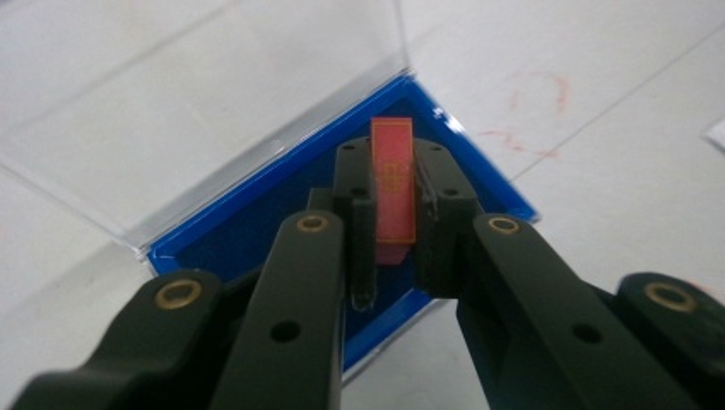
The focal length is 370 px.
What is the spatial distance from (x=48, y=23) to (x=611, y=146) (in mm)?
286

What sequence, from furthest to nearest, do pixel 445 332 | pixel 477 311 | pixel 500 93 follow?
pixel 500 93 → pixel 445 332 → pixel 477 311

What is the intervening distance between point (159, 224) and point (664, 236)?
0.723 feet

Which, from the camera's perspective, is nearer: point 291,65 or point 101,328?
point 101,328

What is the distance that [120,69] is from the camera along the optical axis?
183 mm

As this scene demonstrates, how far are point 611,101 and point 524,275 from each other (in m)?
0.16

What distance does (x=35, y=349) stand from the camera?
148mm

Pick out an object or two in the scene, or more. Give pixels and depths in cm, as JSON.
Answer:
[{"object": "blue case", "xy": [257, 217], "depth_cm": 14.9}, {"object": "red card", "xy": [394, 183], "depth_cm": 10.3}]

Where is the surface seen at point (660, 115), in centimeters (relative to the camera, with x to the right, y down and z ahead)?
(14.3, -4.3, 17.6)

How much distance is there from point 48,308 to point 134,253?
39 millimetres

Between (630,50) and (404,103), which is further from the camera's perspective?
(630,50)

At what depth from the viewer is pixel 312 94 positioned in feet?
0.59

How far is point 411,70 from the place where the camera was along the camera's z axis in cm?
18.3

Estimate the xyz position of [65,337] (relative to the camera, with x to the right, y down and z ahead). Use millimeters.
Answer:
(-120, 54, 149)

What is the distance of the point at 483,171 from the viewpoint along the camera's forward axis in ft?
0.50

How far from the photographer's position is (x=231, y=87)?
18.1cm

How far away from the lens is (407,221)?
101 millimetres

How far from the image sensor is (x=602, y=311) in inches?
2.26
